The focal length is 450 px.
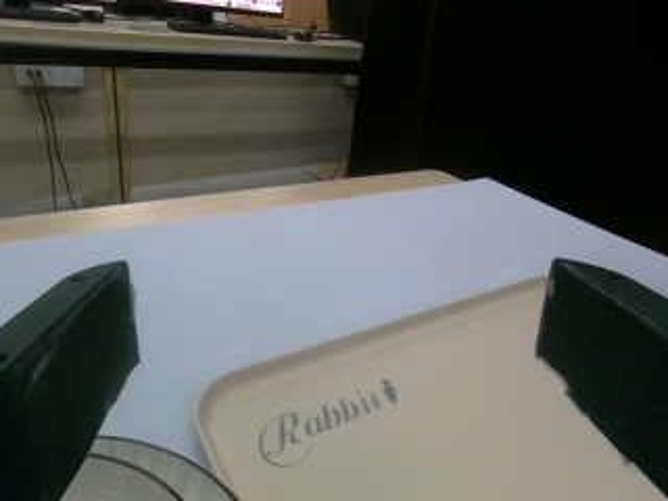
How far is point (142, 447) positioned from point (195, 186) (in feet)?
5.05

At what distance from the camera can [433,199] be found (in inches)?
24.60

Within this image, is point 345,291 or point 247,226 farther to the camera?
point 247,226

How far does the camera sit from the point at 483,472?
0.26 meters

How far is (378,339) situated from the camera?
0.34 meters

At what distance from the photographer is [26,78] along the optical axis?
1.13 meters

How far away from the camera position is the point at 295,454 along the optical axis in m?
0.25

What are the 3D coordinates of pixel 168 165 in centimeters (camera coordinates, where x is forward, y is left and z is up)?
(153.6, 58.0, 29.5)

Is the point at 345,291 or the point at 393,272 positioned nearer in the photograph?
the point at 345,291

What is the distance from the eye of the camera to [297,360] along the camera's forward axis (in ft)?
1.00

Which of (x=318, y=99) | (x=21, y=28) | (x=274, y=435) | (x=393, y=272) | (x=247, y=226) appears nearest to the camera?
(x=274, y=435)

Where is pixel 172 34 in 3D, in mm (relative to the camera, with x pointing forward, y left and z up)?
(1095, 404, 540)

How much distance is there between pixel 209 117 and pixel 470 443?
1.49m

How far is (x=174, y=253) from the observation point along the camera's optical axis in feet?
1.33

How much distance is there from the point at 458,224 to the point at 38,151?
4.048ft

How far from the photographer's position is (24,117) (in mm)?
1177

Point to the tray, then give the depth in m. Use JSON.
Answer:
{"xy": [433, 416], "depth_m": 0.290}

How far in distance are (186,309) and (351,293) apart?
0.14 m
